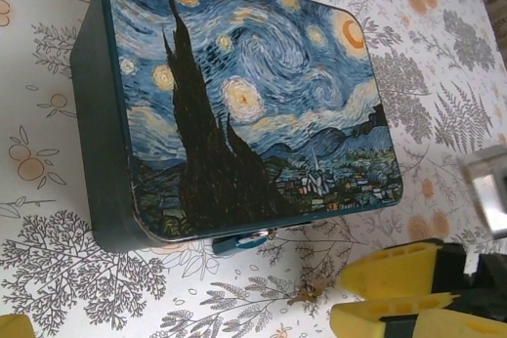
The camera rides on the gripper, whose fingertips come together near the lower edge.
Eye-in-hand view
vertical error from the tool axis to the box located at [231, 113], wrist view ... up 27mm
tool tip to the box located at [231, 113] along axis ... 102mm
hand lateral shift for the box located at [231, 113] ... right 4mm
